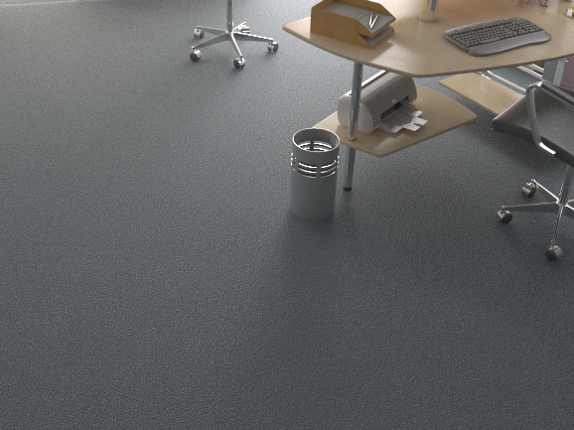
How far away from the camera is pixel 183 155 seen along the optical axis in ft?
14.5

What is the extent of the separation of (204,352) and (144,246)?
697mm

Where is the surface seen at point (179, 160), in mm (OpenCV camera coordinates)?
(-532, -270, 4365)

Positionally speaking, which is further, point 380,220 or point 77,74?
point 77,74

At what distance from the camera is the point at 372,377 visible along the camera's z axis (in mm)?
3210

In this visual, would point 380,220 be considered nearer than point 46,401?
No

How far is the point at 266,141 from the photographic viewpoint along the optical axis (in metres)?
4.54

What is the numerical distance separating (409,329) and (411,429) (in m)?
0.50

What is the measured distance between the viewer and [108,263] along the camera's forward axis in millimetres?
3690

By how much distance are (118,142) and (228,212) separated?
2.71 ft

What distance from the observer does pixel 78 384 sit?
3.13 meters

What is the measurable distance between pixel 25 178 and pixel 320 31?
1554 mm

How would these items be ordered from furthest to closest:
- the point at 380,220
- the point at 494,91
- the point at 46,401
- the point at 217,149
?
the point at 494,91 > the point at 217,149 > the point at 380,220 > the point at 46,401

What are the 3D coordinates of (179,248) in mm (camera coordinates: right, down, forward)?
(-462, 145, 3789)

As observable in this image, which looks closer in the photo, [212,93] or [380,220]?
[380,220]

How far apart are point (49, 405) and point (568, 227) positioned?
2.40 m

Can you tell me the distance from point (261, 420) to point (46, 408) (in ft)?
2.43

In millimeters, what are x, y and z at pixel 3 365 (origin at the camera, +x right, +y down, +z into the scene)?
(-1020, 543, 3193)

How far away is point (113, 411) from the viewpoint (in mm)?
3038

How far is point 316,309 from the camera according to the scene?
350 cm

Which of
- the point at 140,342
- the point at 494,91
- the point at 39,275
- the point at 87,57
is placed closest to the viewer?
the point at 140,342

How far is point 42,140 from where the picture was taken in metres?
4.47

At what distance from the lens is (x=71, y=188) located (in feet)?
13.6
